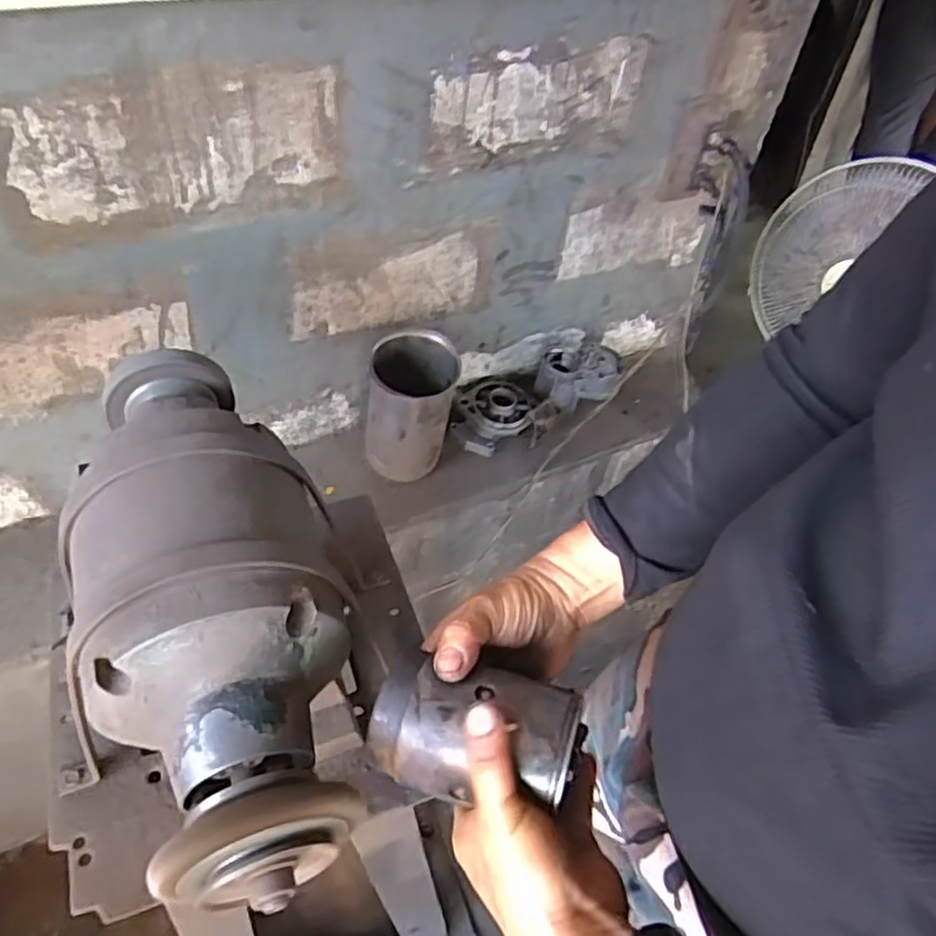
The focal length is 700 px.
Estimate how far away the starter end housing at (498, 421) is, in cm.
113.1
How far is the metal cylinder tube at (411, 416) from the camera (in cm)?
100.3
